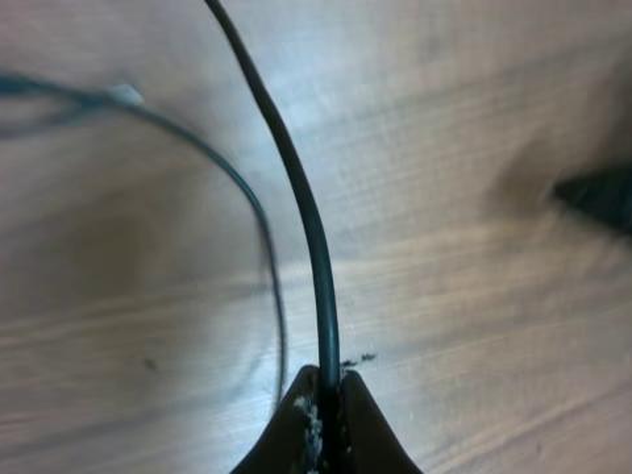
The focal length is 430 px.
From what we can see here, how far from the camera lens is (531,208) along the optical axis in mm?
293

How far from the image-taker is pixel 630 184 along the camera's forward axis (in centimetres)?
21.2

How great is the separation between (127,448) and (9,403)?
7.0cm

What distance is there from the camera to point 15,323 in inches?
9.41

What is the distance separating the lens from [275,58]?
0.239 metres

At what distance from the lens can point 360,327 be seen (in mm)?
284

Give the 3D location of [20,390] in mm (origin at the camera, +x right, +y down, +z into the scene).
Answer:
(-167, 87, 247)

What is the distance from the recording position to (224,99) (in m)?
0.238

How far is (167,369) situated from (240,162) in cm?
13.2

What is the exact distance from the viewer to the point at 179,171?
0.241 m

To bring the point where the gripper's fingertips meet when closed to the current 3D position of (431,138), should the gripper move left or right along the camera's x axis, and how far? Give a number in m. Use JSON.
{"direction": "right", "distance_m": 0.069}

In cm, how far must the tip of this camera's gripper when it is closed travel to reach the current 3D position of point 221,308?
17.7

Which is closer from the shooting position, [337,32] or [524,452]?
[337,32]

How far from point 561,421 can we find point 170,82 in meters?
0.382

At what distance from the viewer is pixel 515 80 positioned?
0.271 meters

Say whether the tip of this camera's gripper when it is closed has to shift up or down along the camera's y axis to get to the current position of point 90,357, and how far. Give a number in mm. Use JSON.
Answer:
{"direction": "down", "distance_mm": 36}

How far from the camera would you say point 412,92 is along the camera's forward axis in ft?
0.849

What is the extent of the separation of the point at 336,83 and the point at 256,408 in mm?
210

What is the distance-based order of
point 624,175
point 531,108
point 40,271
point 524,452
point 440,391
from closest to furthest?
point 624,175 → point 40,271 → point 531,108 → point 440,391 → point 524,452

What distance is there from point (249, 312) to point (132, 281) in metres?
0.069

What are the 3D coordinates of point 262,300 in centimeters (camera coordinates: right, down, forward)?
(-3.3, 3.9, 26.6)

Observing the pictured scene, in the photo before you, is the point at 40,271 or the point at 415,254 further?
the point at 415,254

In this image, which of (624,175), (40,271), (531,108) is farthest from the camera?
(531,108)

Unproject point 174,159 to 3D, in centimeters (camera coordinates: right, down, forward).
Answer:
(-7.8, -4.2, 23.9)

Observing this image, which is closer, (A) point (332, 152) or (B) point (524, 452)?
(A) point (332, 152)

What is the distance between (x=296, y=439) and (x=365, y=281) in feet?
0.715

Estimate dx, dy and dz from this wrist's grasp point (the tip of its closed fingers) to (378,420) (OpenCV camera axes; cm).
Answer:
(0.6, -0.5, -2.8)
